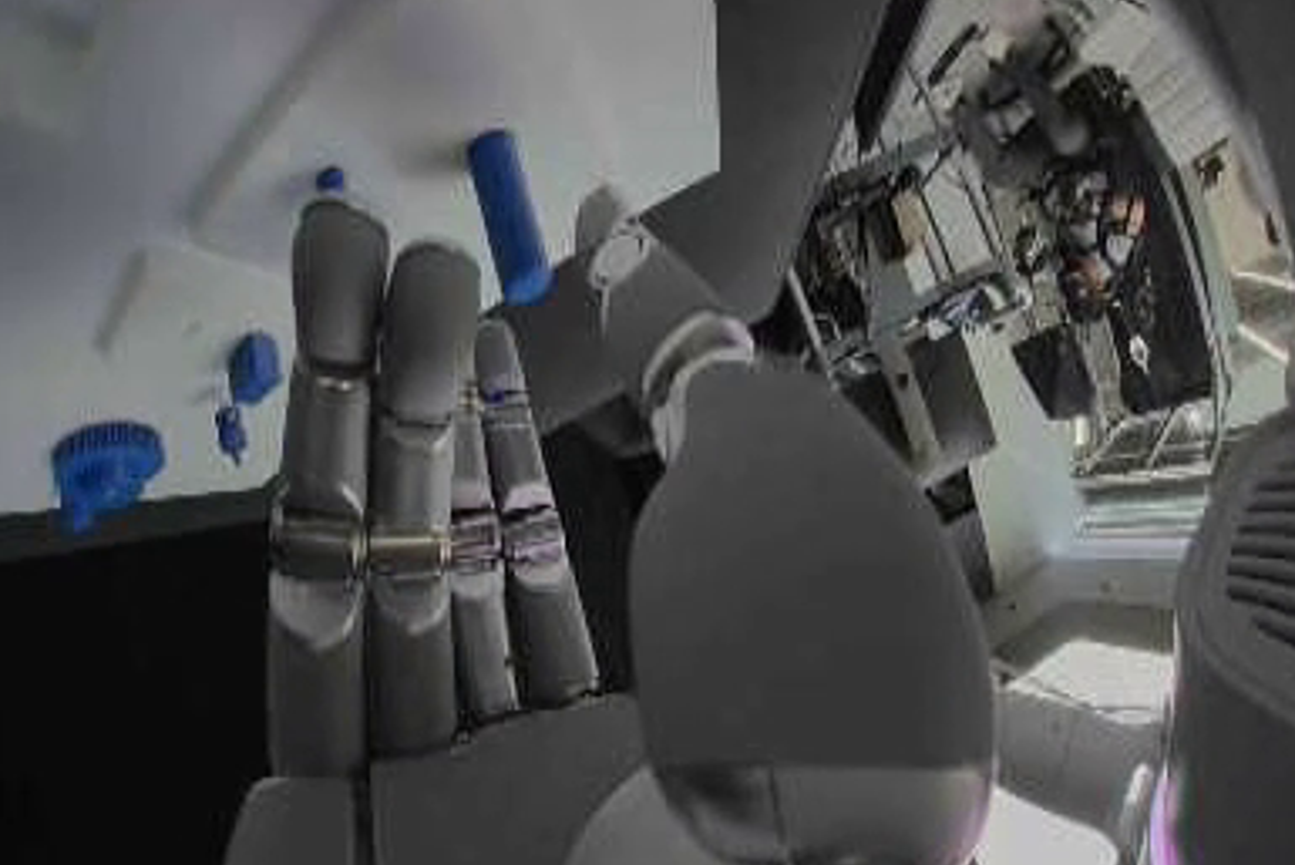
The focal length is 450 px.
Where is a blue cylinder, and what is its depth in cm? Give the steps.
Position in the image: (506, 217)
Endpoints: (485, 131), (533, 303)
Size in pixels = sqrt((533 - 485)^2 + (303 - 131)^2) = 179 px
True size: about 4.7 cm
Depth = focal length * true size / size in pixels = 450 * 4.7 / 179 = 11.8 cm
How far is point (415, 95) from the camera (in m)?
0.102
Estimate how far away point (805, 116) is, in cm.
19.6
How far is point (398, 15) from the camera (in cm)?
8.1
